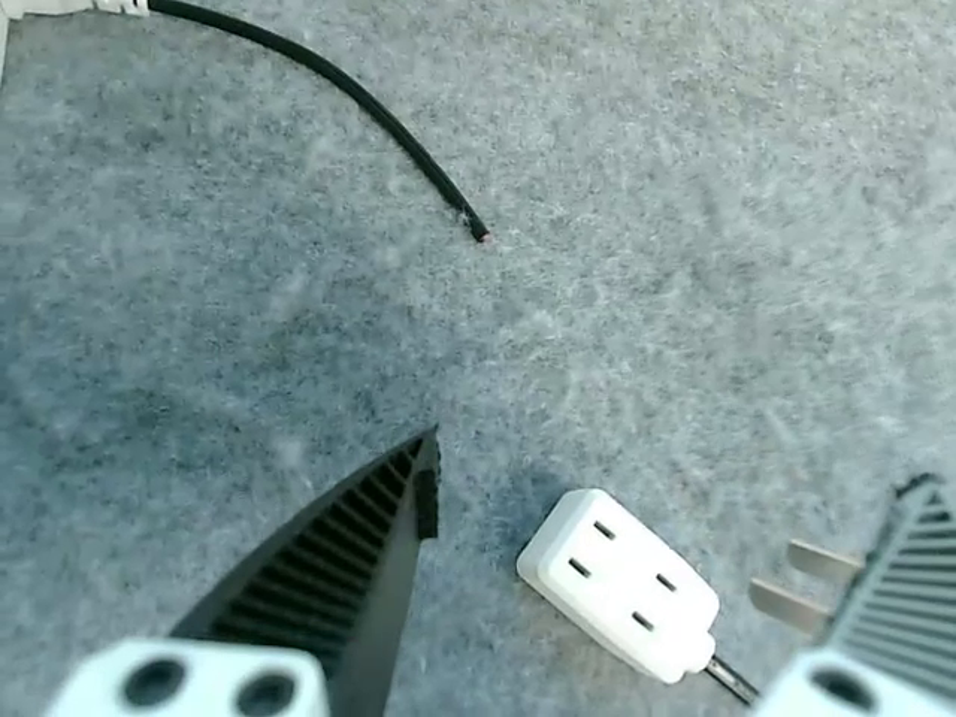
The estimated width of the outlet socket seen at 620,584 is 2.3 cm.
The camera's distance to the outlet socket seen at 620,584 comes out to 13.3 cm.
